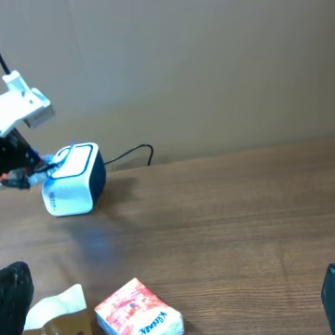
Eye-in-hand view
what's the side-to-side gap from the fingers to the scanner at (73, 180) left by 17.7 cm
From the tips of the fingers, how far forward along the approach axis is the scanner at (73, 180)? 37.9 cm
